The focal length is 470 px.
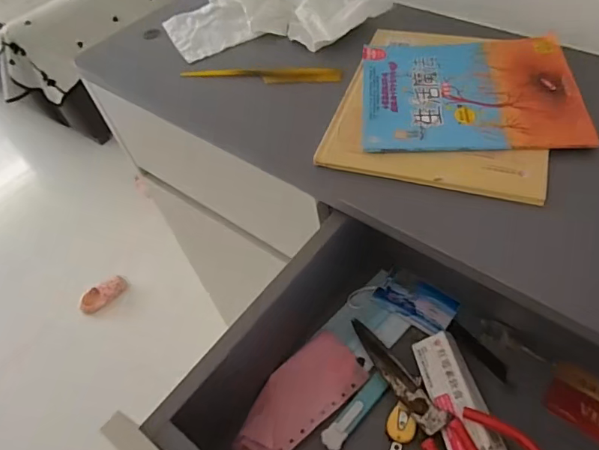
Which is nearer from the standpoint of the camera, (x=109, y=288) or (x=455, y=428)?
(x=455, y=428)

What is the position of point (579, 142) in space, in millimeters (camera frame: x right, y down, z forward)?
(270, -79, 433)

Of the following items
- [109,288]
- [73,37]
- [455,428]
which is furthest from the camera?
[73,37]

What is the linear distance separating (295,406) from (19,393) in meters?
1.818

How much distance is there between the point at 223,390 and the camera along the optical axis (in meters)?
0.413

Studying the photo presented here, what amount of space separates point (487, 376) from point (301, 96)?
0.369 metres

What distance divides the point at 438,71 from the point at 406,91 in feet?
0.172

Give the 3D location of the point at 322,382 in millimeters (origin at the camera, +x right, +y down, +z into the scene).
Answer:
(24, 155, 473)

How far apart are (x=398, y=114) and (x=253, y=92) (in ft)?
0.645

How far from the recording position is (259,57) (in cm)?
62.1

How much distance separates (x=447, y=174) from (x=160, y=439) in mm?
328

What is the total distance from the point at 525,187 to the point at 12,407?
6.709 ft

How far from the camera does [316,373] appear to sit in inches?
18.88

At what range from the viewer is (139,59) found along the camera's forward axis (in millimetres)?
964

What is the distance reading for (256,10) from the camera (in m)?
0.665

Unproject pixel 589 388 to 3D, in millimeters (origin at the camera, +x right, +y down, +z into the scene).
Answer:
(272, 153, 430)

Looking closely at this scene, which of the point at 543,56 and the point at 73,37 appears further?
the point at 73,37

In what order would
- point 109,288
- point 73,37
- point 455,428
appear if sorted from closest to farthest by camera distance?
point 455,428
point 109,288
point 73,37

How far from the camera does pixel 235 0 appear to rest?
67.2 cm

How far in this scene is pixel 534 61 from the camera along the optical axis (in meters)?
0.515

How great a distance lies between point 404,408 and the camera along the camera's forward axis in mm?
439

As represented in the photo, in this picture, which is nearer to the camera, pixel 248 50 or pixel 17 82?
pixel 248 50

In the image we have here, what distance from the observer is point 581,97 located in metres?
0.464
